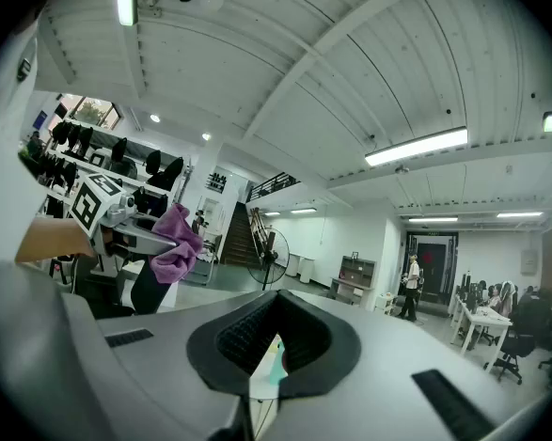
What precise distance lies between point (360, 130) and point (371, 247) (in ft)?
8.791

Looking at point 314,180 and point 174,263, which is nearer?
point 174,263

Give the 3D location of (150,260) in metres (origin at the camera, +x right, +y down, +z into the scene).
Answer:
(-0.198, 0.064, 0.180)

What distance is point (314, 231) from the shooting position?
15.814 feet

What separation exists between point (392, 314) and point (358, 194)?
3278mm

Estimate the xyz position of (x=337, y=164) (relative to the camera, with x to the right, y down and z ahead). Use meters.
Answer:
(1.155, -1.071, 2.471)

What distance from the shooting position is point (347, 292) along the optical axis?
10.033 ft

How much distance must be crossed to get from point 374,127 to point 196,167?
252.3cm

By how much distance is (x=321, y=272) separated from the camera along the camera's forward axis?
4.087 m

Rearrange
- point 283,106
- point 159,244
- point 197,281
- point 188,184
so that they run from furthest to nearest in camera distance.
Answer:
point 197,281 > point 188,184 > point 283,106 > point 159,244

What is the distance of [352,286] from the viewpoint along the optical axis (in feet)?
9.307

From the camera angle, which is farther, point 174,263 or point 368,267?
point 368,267

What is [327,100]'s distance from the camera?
4.258 feet

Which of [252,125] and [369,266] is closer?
[252,125]

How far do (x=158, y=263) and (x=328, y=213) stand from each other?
4753mm

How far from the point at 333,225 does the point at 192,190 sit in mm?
3846

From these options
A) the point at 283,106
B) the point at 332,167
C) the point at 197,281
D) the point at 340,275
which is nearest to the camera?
the point at 283,106

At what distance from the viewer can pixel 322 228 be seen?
14.962 feet

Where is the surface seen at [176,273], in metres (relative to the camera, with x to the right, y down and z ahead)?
(-0.158, 0.084, 0.193)

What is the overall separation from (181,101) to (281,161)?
2.062 metres

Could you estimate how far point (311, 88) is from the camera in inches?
47.75

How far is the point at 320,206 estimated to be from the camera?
493.0 centimetres

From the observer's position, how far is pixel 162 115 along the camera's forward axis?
1.662m
